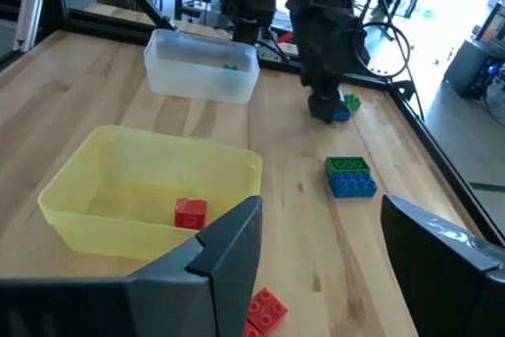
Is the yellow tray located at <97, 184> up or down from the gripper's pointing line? down
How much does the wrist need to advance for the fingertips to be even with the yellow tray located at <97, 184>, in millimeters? ~227 mm
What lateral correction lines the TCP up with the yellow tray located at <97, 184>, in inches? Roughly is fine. 9 in left
